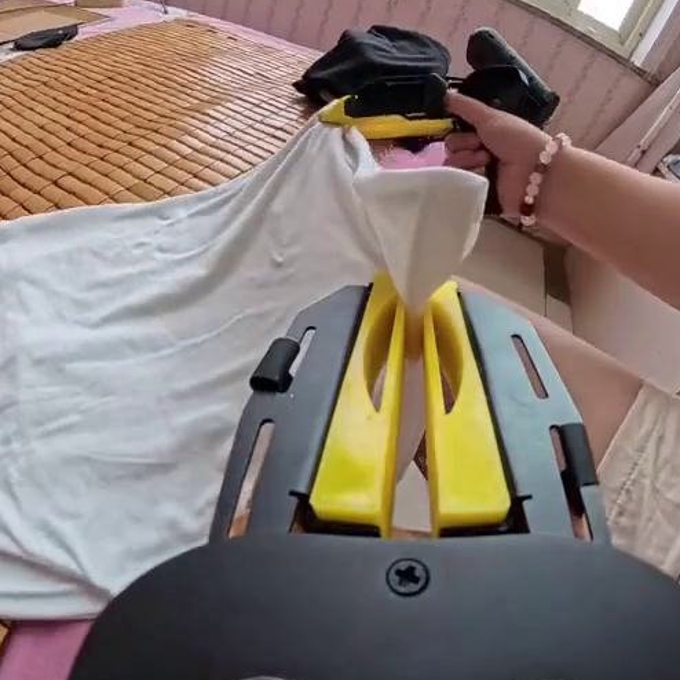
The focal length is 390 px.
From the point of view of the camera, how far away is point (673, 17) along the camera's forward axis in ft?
2.497

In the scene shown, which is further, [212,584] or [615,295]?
[615,295]

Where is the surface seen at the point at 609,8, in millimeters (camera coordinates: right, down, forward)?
(1127, -1433, 997)

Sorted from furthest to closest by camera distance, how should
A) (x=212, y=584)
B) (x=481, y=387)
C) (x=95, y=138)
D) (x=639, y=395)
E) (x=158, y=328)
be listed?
1. (x=95, y=138)
2. (x=158, y=328)
3. (x=639, y=395)
4. (x=481, y=387)
5. (x=212, y=584)

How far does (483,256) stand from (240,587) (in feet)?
5.609

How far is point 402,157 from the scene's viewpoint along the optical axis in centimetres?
65.4

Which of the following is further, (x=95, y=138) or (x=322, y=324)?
(x=95, y=138)

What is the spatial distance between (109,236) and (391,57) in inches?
25.73

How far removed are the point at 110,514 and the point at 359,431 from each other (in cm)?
25.4

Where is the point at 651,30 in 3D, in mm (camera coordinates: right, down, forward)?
(1249, -1256, 900)

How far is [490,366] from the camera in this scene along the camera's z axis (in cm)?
8.5

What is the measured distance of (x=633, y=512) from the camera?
19.3 cm

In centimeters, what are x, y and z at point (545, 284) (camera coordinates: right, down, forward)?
(93.4, -23.5, 158.9)

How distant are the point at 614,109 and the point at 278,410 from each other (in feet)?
6.031

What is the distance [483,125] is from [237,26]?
3.941ft

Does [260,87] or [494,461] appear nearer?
[494,461]

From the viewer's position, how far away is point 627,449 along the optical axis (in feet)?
0.708

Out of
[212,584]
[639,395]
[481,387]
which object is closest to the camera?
[212,584]

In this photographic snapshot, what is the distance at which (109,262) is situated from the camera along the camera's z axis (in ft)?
1.159

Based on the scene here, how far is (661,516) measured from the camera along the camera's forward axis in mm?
184

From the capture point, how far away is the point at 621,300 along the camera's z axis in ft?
3.631

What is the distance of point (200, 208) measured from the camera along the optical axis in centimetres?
42.0

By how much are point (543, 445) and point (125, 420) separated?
0.969 ft
